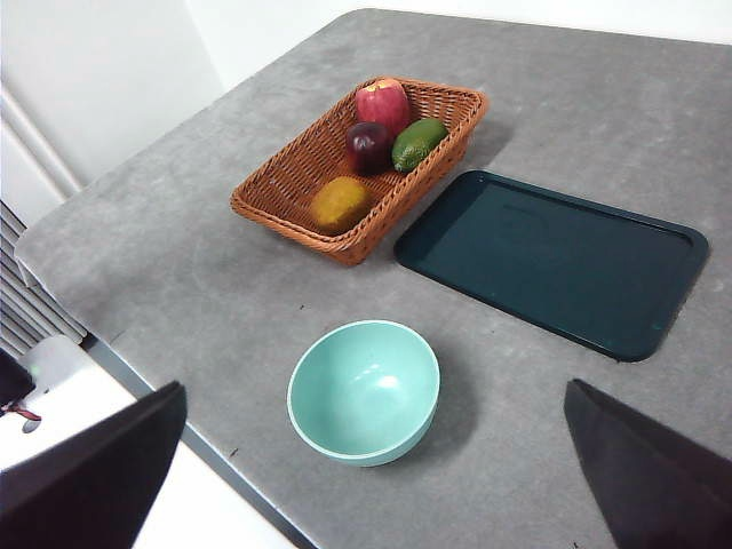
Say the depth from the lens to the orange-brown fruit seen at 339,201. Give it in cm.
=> approx. 55.1 centimetres
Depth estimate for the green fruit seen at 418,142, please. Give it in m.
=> approx. 0.589 metres
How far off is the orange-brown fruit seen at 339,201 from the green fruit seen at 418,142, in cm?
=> approx. 12.0 centimetres
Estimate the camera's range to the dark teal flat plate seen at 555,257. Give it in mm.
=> approx. 502 millimetres
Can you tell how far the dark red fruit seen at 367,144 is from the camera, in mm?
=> approx. 602 millimetres
